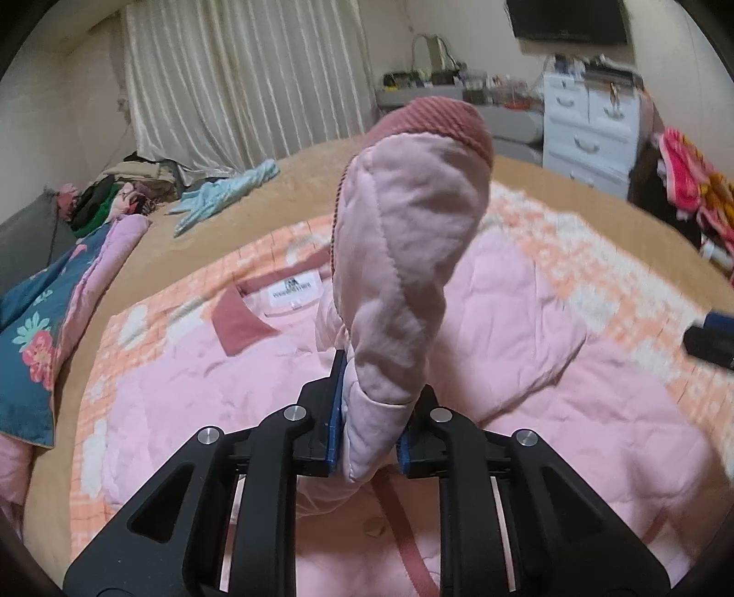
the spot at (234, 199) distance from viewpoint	89.0 cm
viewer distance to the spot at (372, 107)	235.0 cm
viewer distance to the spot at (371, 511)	15.3 cm
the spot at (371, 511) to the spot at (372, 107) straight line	294.5 cm
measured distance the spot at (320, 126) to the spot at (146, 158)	163.1 cm
